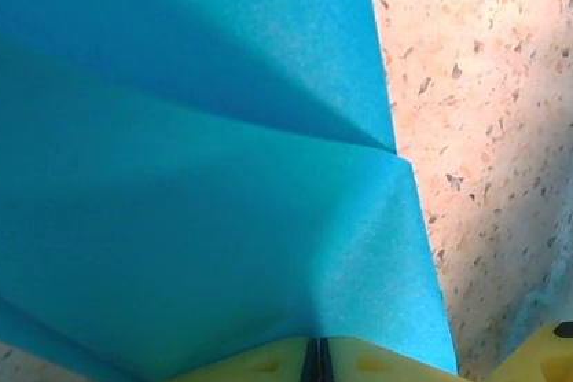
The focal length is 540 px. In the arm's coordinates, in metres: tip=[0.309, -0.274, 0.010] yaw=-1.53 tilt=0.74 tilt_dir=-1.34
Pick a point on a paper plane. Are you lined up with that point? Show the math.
Paper plane: pixel (144, 179)
Spot straight below the gripper: (316, 360)
Gap right in the picture ≈ -0.027 m
Gap up in the picture ≈ 0.042 m
Picture right, in the arm's axes = (cos(yaw), sin(yaw)) = (cos(-1.53), sin(-1.53)) = (0.041, -0.999)
Picture up, in the arm's axes = (-sin(yaw), cos(yaw)) = (0.999, 0.041)
Move = gap right × picture right + gap up × picture up = -0.027 × (0.041, -0.999) + 0.042 × (0.999, 0.041) = (0.041, 0.029) m
Goal = tip + move = (0.309, -0.274) + (0.041, 0.029) = (0.350, -0.245) m
Distance to move = √(0.041² + 0.029²) = 0.050 m
Lined up (within 0.02 m)? 0.050 ≥ 0.02, so no
